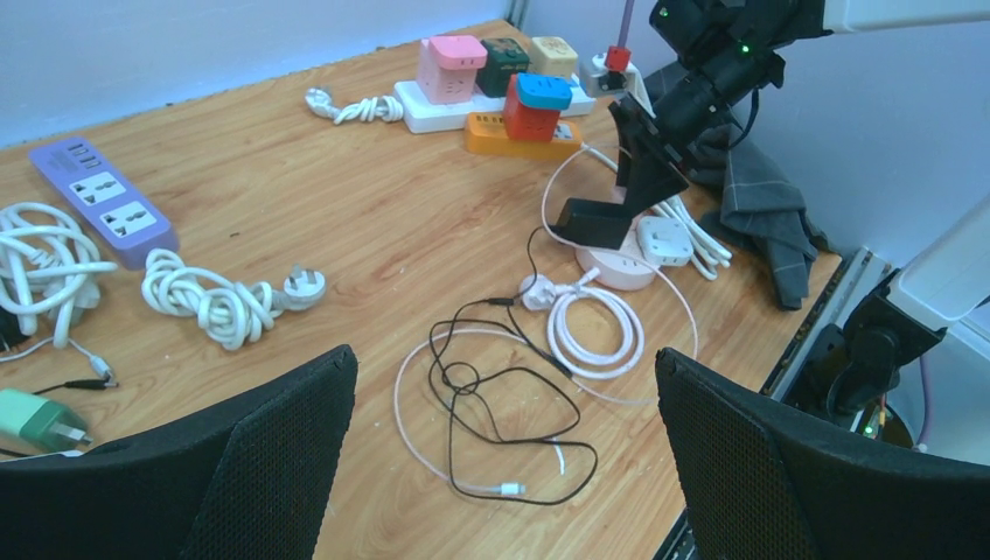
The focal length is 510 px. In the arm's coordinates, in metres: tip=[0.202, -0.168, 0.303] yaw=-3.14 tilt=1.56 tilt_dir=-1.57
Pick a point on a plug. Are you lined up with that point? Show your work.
Plug: at (39, 420)
Spot straight below the gripper: (418, 553)
Gap right in the image ≈ -0.265 m
Gap up in the image ≈ 0.053 m
Image right, in the arm's axes = (cos(yaw), sin(yaw)) = (cos(-3.14), sin(-3.14)) = (-1.000, -0.002)
Image up, in the arm's axes = (-sin(yaw), cos(yaw)) = (0.002, -1.000)
Move = gap right × image right + gap up × image up = -0.265 × (-1.000, -0.002) + 0.053 × (0.002, -1.000) = (0.265, -0.052) m
New position = tip + move = (0.202, -0.168) + (0.265, -0.052) = (0.467, -0.220) m
Distance to move = √(0.265² + (-0.052)²) = 0.270 m
Lined up (within 0.02 m)? 0.270 ≥ 0.02, so no
